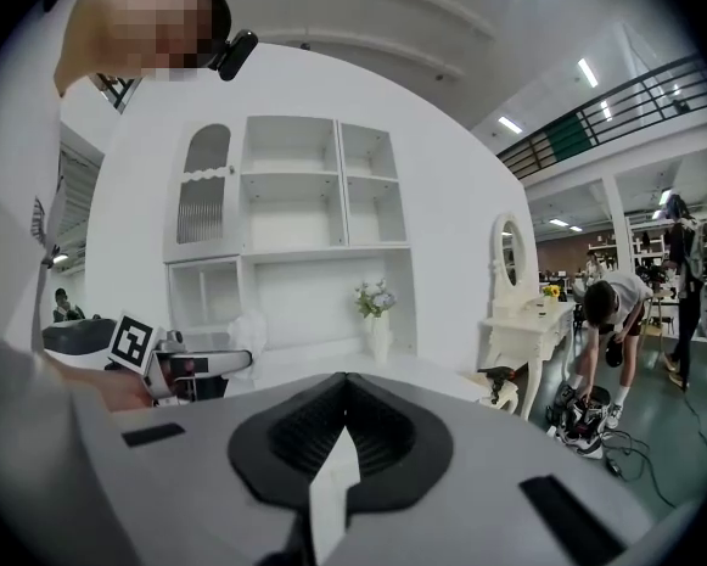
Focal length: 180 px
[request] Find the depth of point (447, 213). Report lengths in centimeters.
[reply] roughly 114.5 cm
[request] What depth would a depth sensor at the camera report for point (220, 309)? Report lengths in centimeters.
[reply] roughly 78.0 cm
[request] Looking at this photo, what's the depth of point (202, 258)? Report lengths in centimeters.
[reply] roughly 53.0 cm
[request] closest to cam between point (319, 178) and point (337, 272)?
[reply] point (319, 178)
